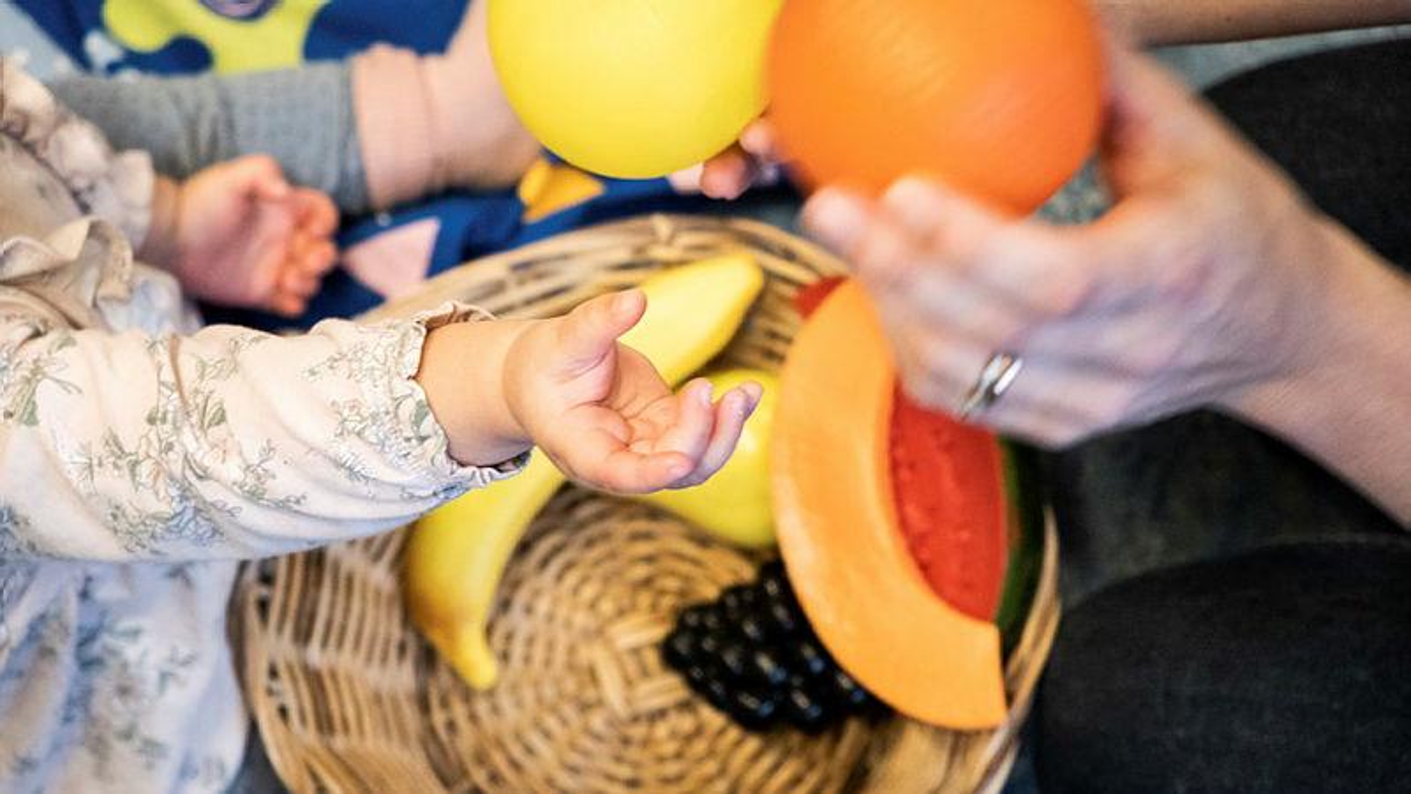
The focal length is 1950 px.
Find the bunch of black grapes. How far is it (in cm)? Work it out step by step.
Position in the image: (762, 659)
Edges: (681, 611), (880, 713)
Apparent size = √((880 − 681)² + (713 − 611)²) = 224 px
True size ≈ 8.4 cm
Distance from the camera = focal length × true size / apparent size = 1950 × 8.4 / 224 = 73.1 cm
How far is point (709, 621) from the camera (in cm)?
74.4
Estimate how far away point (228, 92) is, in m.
0.782
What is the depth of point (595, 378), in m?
0.541
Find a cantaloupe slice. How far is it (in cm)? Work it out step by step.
Position in the image: (866, 530)
Edges: (803, 329), (937, 724)
Apparent size = √((937 − 803)² + (724 − 329)²) = 417 px
True size ≈ 15.2 cm
Distance from the camera = focal length × true size / apparent size = 1950 × 15.2 / 417 = 71.1 cm
